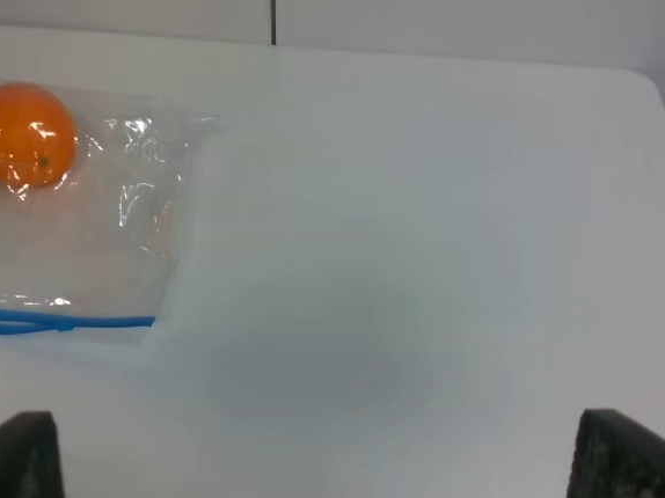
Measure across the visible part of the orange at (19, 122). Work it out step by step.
True size ≈ 7.5 cm
Edges: (13, 82), (29, 186)
Size in pixels = √((29 − 13)² + (186 − 82)²) = 105 px
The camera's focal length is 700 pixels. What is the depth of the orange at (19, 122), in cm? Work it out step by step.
Depth = focal length × true size / size in pixels = 700 × 7.5 / 105 = 50.0 cm
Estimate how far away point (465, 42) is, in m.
0.666
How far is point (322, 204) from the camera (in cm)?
55.4
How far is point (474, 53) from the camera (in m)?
0.672
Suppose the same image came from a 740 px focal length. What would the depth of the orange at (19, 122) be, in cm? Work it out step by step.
Depth = focal length × true size / size in pixels = 740 × 7.5 / 105 = 52.9 cm
